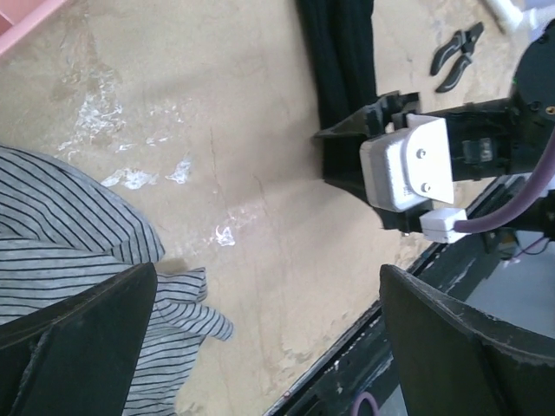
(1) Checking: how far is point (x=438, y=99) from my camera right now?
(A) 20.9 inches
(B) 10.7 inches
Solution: (A) 20.9 inches
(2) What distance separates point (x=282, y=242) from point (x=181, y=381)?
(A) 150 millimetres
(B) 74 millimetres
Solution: (A) 150 millimetres
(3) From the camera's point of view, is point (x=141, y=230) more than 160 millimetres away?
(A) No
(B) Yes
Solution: (B) Yes
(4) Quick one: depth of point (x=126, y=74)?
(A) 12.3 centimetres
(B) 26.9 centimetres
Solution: (B) 26.9 centimetres
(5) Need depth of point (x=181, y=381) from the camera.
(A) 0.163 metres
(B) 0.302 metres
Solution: (B) 0.302 metres
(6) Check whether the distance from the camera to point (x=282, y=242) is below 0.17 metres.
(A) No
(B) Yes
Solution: (A) No
